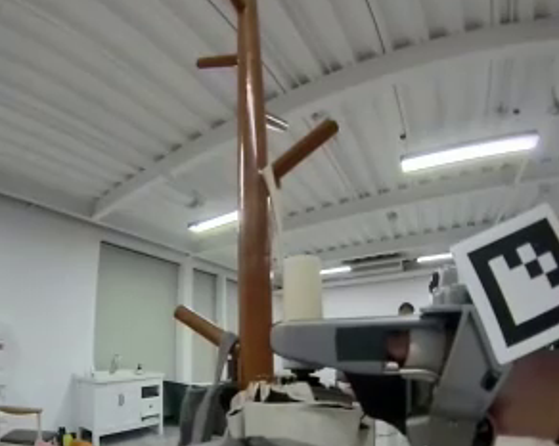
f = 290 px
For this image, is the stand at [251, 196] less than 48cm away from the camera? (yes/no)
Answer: Yes
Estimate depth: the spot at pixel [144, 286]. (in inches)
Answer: The camera is 144in from the spot at pixel [144, 286].
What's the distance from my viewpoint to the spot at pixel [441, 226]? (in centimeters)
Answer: I'd estimate 422cm.
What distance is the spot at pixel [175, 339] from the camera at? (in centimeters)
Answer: 389cm from the camera.
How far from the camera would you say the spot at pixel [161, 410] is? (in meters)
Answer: Estimated at 2.76m.
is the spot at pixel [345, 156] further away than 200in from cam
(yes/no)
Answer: No
